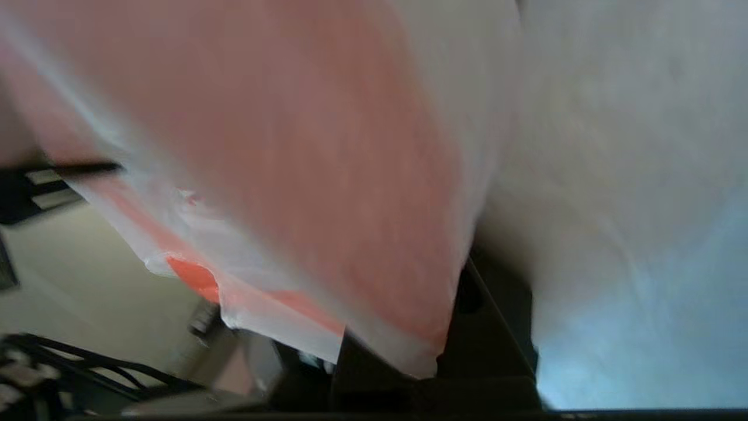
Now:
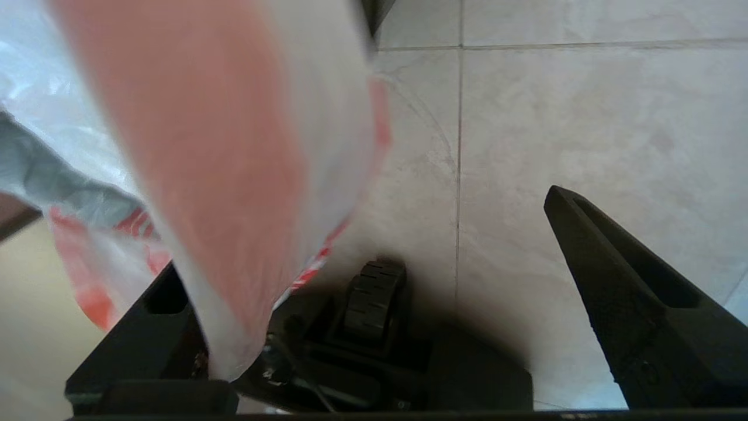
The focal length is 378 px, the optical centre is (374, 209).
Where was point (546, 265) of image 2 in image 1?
[556, 187]
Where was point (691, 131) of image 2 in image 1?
[704, 54]
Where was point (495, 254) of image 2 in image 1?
[510, 176]
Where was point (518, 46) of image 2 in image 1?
out of view
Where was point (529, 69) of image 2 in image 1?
out of view
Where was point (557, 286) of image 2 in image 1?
[564, 207]
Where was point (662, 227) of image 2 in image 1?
[666, 150]
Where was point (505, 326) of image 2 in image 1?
[513, 246]
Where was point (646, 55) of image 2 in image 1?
out of view
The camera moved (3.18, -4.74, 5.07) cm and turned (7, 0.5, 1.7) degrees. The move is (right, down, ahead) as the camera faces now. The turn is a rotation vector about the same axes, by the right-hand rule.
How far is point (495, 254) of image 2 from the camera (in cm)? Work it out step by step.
In image 1: (510, 176)
Lens distortion: small
Without the rotation = (510, 176) rotated by (-7, -0.5, -1.7) degrees = (505, 218)
Shift in y = 218 - 254 = -36 px
Pixels from centre = 218 - 209 = 9 px
Depth = (focal length * move down - pixels from centre * move ahead) / shift = (378 * (-4.74) - 9 * 5.07) / (-36) = (-1791.72 - 45.63) / (-36) = -1837.35 / (-36) = 51.0 cm
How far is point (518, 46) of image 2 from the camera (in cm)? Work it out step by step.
In image 1: out of view, so can't triangulate
Depth: about 36.0 cm
